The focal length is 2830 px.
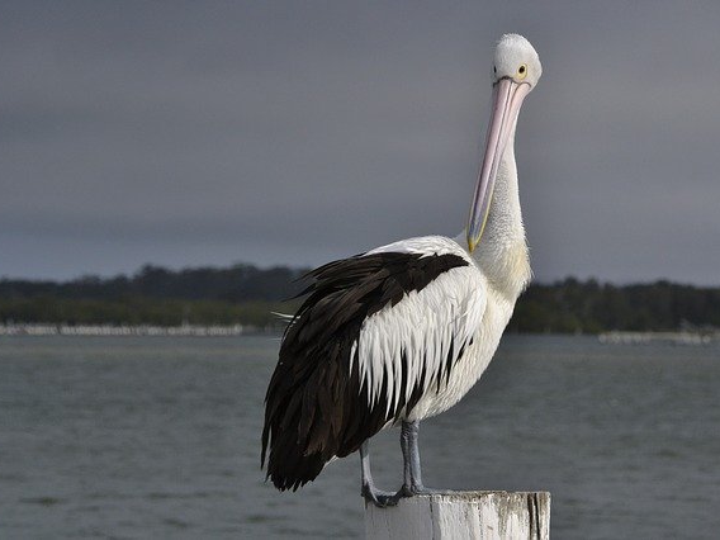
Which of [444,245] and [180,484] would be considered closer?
[444,245]

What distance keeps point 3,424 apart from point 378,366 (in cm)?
5141

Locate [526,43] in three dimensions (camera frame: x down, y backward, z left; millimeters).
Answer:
(-809, -10104, -596)

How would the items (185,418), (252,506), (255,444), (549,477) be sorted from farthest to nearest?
(185,418), (255,444), (549,477), (252,506)

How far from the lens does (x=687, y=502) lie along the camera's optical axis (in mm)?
35237

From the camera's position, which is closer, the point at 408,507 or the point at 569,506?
the point at 408,507

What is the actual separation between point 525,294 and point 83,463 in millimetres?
32749

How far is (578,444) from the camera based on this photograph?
54332 mm

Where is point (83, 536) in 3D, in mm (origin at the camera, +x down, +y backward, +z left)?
(2731, -28925, 2835)

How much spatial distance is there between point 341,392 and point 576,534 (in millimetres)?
20513

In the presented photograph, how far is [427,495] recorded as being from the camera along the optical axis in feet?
27.9

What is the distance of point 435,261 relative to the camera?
9392 mm

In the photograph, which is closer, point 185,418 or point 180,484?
point 180,484

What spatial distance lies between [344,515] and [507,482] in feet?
33.6

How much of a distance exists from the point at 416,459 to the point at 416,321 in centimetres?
50

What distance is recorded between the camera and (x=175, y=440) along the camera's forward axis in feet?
168

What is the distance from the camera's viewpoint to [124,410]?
225 feet

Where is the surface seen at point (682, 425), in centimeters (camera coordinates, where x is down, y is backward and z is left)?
(368, -6710, -765)

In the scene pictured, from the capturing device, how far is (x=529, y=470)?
4436 cm

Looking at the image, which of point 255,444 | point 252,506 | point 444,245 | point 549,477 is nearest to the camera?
point 444,245

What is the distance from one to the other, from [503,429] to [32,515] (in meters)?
31.9

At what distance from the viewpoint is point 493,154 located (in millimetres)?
9697

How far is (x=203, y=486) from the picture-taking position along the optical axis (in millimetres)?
36772
